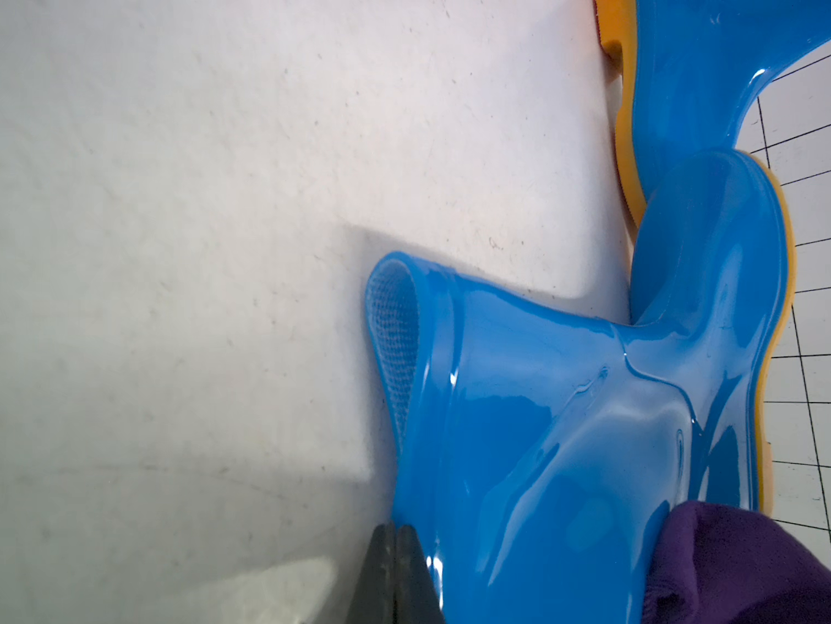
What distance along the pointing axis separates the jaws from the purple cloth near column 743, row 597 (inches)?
1.1 inches
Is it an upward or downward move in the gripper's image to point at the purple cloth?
down
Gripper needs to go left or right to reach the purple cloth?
right
